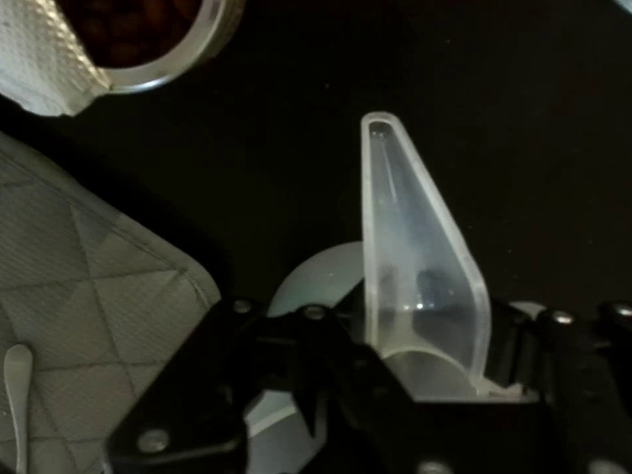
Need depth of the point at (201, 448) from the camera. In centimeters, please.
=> Somewhere near 8 centimeters.
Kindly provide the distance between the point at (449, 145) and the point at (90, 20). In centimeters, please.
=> About 17 centimeters.
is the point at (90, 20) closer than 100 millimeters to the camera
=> No.
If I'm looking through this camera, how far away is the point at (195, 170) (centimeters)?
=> The depth is 24 centimeters.
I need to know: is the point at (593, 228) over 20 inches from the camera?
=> No.
